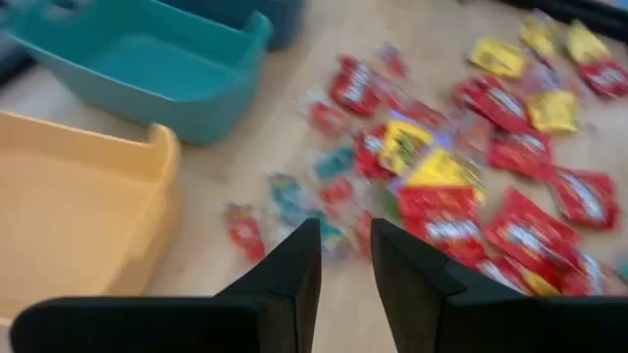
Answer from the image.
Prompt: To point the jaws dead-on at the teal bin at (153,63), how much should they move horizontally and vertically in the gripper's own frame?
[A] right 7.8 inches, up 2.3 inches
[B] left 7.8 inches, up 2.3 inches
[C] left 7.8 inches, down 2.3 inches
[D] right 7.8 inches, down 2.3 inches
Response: B

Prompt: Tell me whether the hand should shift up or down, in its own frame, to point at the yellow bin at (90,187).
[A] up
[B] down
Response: B

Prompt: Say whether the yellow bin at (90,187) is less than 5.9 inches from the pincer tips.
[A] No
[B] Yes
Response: A

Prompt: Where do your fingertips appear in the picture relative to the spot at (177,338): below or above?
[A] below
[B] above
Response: B

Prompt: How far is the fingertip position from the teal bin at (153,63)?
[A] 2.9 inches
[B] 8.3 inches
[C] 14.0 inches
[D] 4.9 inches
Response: C

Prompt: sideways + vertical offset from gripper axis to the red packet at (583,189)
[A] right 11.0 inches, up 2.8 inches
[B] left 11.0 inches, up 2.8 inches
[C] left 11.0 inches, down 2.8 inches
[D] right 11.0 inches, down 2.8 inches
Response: D

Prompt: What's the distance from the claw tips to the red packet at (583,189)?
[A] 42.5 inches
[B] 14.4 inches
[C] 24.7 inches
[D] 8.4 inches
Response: B

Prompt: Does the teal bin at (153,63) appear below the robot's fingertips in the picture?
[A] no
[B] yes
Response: A

